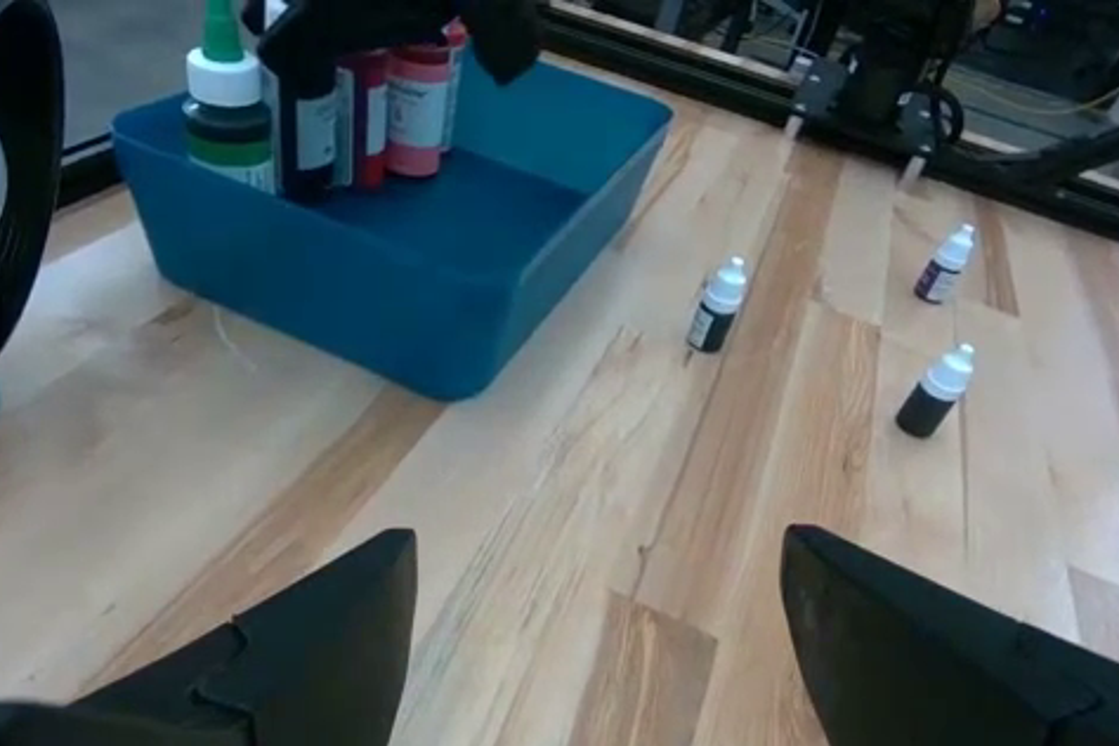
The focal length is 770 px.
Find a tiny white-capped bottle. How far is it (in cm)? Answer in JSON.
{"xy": [938, 279], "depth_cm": 47.3}
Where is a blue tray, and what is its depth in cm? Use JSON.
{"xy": [414, 275], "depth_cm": 28.4}
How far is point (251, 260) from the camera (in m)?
0.316
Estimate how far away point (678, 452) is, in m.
0.332
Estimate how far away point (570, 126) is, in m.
0.478
